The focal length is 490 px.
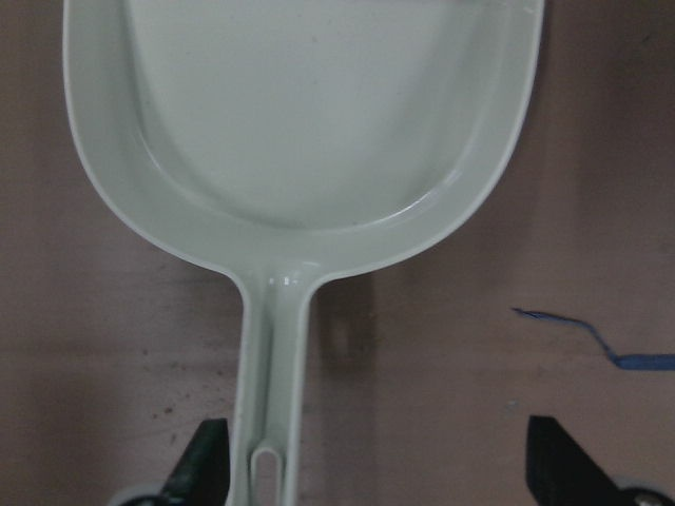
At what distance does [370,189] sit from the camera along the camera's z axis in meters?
0.28

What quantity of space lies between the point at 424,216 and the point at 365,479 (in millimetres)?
170

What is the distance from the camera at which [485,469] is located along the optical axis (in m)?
0.30

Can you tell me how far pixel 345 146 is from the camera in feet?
0.91

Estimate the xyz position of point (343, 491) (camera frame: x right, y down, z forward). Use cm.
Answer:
(0.2, 15.2, 31.2)

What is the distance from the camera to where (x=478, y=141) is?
0.27 m

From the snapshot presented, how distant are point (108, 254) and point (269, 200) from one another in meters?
0.10

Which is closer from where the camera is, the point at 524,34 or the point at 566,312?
the point at 524,34

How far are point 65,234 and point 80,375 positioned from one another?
9.0cm

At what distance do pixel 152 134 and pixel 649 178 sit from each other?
11.04 inches

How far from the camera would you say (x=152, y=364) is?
30.5 centimetres

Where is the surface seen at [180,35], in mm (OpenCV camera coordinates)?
(-88, -120, 270)

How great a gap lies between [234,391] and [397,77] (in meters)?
0.21

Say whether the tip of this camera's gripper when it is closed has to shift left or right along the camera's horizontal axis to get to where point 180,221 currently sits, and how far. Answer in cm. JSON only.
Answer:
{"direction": "left", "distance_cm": 10.1}

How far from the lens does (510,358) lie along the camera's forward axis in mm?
293

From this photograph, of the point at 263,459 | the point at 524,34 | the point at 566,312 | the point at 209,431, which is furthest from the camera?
the point at 263,459

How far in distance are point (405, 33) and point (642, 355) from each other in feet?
0.76

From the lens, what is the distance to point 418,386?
298 mm

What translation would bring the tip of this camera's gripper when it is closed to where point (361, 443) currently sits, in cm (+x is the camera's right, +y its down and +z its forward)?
(0.2, 6.1, 14.6)

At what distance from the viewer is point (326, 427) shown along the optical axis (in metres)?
0.31

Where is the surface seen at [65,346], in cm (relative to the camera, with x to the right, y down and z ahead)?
(-17.1, 5.8, 30.7)

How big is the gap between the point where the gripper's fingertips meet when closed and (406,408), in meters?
0.15

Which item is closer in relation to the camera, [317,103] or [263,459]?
[317,103]

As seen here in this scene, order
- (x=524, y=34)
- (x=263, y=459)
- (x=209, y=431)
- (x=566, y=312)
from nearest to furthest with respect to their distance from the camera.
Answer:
(x=209, y=431), (x=524, y=34), (x=566, y=312), (x=263, y=459)

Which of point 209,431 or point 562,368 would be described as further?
point 562,368

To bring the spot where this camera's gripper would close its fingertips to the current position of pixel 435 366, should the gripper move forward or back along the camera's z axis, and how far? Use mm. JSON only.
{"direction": "forward", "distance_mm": 136}

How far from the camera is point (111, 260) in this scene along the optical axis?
29.7 centimetres
